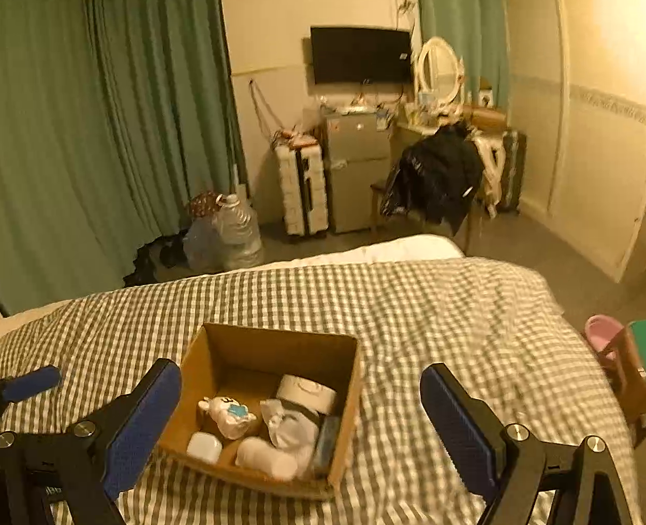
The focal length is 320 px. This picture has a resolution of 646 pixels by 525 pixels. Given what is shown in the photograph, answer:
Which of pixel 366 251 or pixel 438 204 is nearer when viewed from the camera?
pixel 366 251

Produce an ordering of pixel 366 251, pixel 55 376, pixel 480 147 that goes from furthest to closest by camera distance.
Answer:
1. pixel 480 147
2. pixel 366 251
3. pixel 55 376

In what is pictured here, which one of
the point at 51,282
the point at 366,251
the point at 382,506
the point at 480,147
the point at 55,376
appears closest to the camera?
the point at 55,376

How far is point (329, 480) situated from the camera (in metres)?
0.249

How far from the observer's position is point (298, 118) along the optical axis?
6.900 feet

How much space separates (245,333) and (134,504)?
0.305 meters

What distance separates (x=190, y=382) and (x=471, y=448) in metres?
0.394

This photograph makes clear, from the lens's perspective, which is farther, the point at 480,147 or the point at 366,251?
the point at 480,147

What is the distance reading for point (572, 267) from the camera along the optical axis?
1671 mm

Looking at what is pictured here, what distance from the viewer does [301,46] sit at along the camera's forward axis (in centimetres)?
184.8

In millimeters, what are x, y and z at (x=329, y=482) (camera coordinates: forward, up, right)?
(249, -206, 9)

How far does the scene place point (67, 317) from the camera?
527 millimetres

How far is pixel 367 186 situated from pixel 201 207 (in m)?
1.198

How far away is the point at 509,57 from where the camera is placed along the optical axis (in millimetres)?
2007

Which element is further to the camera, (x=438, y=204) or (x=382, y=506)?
(x=438, y=204)

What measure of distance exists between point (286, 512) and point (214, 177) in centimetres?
238.4

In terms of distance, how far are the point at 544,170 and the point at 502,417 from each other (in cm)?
249.9

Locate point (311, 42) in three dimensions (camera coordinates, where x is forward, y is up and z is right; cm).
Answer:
(180.1, 149.5, -5.0)

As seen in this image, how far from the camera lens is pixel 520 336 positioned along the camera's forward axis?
48.3 centimetres

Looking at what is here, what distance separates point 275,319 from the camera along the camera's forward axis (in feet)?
1.847

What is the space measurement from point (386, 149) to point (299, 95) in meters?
0.720

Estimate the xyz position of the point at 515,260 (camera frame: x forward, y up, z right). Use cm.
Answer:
(179.7, 2.3, 124.4)

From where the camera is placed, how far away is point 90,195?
148.3 centimetres
